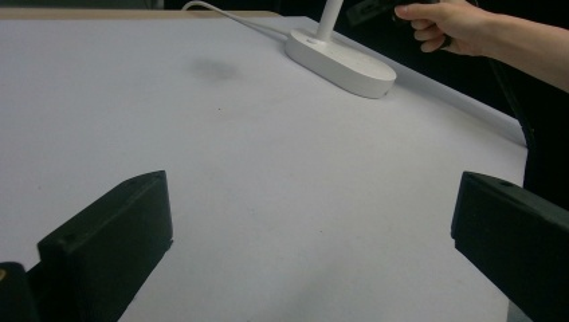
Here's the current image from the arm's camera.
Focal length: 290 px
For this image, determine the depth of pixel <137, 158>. That's 210 mm.
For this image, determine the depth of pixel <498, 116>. That's 498 mm.
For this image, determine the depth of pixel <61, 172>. That's 185 mm.
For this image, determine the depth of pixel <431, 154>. That's 332 mm.
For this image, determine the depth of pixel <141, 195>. That's 70 mm.
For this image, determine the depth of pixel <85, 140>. That's 210 mm.
